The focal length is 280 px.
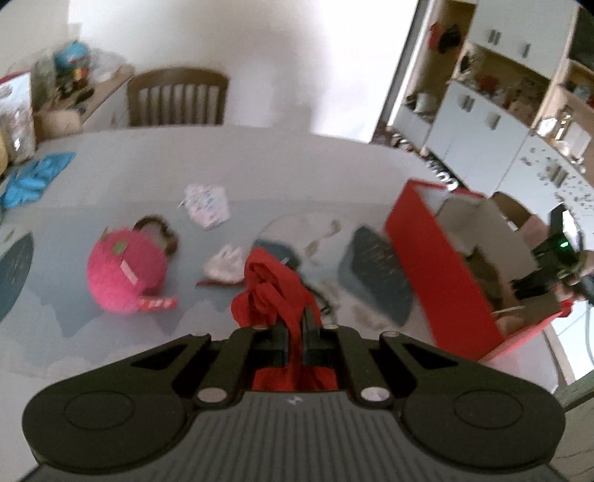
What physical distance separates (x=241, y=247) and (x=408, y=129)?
307.0 cm

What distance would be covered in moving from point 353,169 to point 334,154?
0.071 metres

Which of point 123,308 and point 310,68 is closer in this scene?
point 123,308

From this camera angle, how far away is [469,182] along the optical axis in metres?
2.100

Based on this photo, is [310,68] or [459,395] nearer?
[459,395]

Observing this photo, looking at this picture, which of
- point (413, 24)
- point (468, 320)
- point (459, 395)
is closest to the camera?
point (459, 395)

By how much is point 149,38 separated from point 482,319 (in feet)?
4.641

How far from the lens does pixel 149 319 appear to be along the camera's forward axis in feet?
0.934

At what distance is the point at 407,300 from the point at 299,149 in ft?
1.369

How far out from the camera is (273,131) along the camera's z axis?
66.3cm

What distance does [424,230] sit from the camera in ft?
1.193

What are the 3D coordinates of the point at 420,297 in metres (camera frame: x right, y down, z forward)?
(0.185, 0.071, 0.378)

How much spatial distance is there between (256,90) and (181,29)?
48.3 cm

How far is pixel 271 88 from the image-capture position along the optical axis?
1.178 m

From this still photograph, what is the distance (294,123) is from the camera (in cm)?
135.3

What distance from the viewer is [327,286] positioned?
369 mm

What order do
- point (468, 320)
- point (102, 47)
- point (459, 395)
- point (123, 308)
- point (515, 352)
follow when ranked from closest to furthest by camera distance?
point (459, 395) < point (123, 308) < point (468, 320) < point (515, 352) < point (102, 47)

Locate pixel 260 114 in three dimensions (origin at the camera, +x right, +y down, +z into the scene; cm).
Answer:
(-17.0, -66.6, 127.0)

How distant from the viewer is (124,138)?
536mm

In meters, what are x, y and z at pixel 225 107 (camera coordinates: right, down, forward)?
(-0.329, -0.683, 1.198)

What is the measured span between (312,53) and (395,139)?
198.5 cm

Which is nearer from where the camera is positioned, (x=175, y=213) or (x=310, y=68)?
(x=175, y=213)

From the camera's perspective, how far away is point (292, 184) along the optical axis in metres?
0.516
